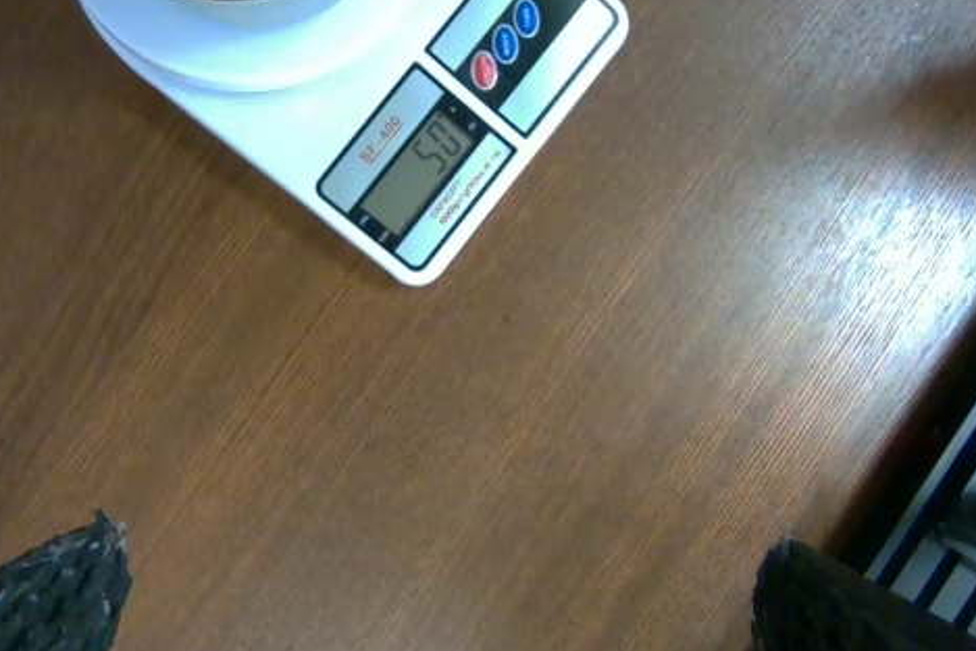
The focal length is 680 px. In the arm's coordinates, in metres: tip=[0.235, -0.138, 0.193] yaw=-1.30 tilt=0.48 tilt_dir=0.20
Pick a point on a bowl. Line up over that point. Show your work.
Bowl: at (296, 5)
Where the gripper would land: (433, 419)
Error right in the image ≈ -0.050 m
Error up in the image ≈ 0.150 m
Image right, in the arm's axes = (cos(yaw), sin(yaw)) = (cos(-1.30), sin(-1.30)) = (0.267, -0.964)
Image up, in the arm's axes = (-sin(yaw), cos(yaw)) = (0.964, 0.267)
Move = error right · image right + error up · image up = -0.050 · (0.267, -0.964) + 0.150 · (0.964, 0.267) = (0.131, 0.088) m
Target = tip + move = (0.235, -0.138) + (0.131, 0.088) = (0.366, -0.050) m
Length of the move = √(0.131² + 0.088²) = 0.158 m
Lined up to begin with (within 0.02 m)? 0.158 ≥ 0.02, so no
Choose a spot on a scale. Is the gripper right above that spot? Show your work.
Scale: at (394, 102)
Where the gripper would land: (433, 419)
Error right in the image ≈ -0.018 m
Error up in the image ≈ 0.133 m
Image right, in the arm's axes = (cos(yaw), sin(yaw)) = (cos(-1.30), sin(-1.30)) = (0.267, -0.964)
Image up, in the arm's axes = (-sin(yaw), cos(yaw)) = (0.964, 0.267)
Move = error right · image right + error up · image up = -0.018 · (0.267, -0.964) + 0.133 · (0.964, 0.267) = (0.123, 0.053) m
Target = tip + move = (0.235, -0.138) + (0.123, 0.053) = (0.358, -0.085) m
Length of the move = √(0.123² + 0.053²) = 0.134 m
Lined up (within 0.02 m)? 0.134 ≥ 0.02, so no
